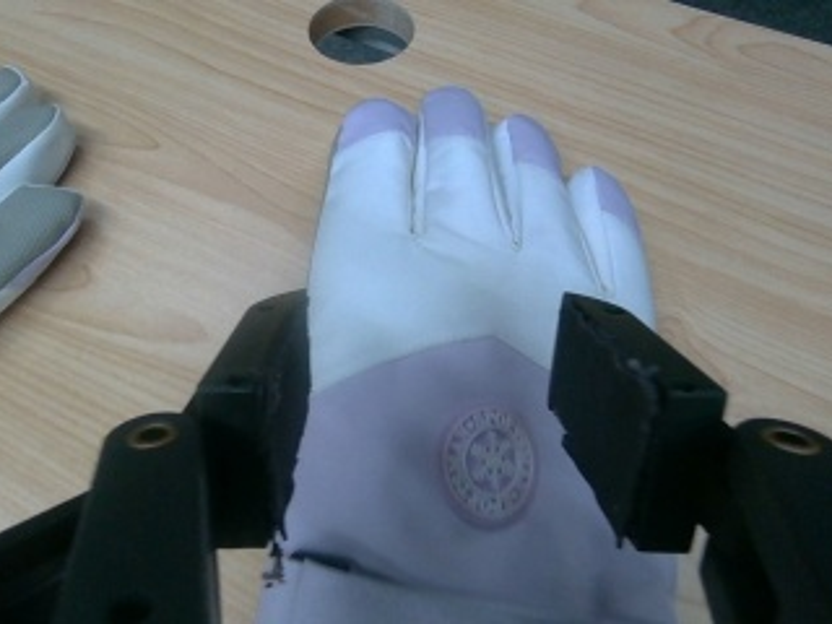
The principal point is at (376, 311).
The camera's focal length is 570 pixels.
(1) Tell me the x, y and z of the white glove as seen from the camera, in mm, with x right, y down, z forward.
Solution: (29, -14, 162)
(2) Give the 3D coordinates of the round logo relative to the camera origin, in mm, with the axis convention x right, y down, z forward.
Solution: (28, 39, 140)
